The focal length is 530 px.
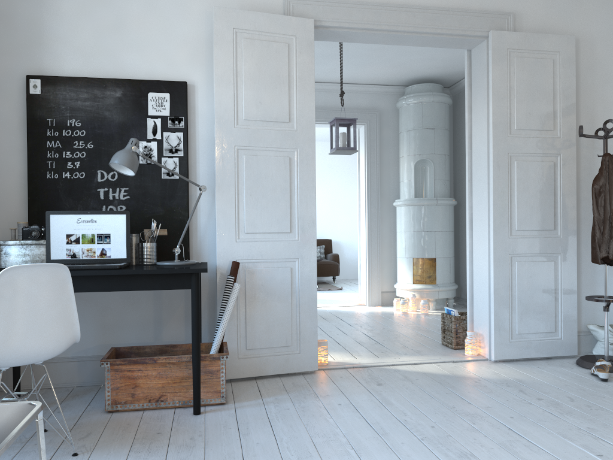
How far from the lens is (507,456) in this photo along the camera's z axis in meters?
2.20

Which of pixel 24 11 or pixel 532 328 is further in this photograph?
pixel 532 328

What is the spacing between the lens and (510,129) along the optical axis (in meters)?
3.77

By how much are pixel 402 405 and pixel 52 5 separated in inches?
125

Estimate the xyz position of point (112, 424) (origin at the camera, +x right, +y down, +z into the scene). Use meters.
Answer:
(-0.96, 0.91, 2.61)

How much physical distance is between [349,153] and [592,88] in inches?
83.2

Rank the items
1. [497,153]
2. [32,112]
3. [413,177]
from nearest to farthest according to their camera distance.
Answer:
1. [32,112]
2. [497,153]
3. [413,177]

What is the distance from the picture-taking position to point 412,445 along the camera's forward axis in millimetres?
2315

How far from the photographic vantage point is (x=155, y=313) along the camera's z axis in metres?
3.41

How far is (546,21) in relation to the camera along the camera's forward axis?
3906 millimetres

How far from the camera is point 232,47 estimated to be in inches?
131

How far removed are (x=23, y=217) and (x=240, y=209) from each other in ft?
4.36

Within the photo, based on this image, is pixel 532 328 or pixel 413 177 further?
pixel 413 177

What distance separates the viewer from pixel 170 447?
233cm

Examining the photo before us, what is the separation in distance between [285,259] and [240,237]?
327 millimetres

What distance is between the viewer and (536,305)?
12.5 ft

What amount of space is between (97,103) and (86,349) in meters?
1.53

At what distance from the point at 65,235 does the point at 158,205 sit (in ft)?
1.97

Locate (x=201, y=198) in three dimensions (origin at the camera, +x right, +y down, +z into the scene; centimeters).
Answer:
(-68, -27, 346)

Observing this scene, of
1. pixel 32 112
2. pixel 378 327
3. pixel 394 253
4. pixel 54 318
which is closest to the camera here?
pixel 54 318

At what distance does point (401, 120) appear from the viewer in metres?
6.57

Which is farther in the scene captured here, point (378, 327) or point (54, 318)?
point (378, 327)

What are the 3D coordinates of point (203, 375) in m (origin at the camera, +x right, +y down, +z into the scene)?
(-0.56, 0.73, 2.87)
